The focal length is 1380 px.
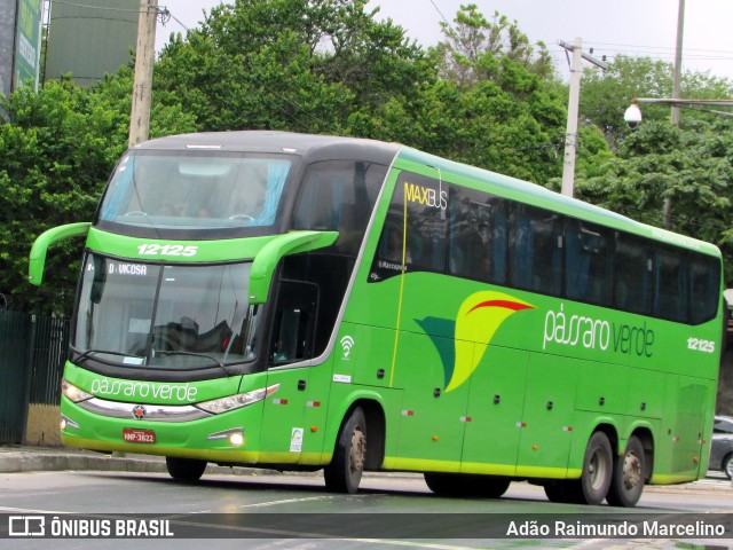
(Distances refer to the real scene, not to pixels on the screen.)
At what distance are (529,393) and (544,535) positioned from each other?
268 inches

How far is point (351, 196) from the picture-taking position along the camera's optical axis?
1612cm

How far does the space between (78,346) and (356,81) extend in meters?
36.7

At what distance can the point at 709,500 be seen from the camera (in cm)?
2597

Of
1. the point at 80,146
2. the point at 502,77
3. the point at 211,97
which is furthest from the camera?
the point at 502,77

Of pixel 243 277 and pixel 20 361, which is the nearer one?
pixel 243 277

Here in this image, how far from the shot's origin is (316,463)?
15781 mm

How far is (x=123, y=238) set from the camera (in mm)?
15805

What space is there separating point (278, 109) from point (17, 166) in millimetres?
23831

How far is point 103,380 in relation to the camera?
15414 mm

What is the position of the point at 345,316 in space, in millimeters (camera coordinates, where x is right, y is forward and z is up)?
(-246, 15977, -484)

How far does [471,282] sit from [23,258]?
9.01 metres

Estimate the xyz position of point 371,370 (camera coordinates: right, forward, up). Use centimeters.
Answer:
(6, 1648, -114)

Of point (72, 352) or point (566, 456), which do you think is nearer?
point (72, 352)

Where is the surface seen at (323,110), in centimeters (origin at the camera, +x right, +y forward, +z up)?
(-148, 4741, 565)

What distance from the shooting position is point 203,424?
1495 centimetres

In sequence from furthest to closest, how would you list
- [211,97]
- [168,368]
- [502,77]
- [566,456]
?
[502,77]
[211,97]
[566,456]
[168,368]

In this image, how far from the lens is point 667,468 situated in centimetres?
2281

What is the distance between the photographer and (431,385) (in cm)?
1758

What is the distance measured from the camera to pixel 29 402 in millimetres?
23375

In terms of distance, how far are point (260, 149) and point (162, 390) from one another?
304 centimetres

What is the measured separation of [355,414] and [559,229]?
5159 mm

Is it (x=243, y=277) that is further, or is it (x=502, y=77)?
(x=502, y=77)
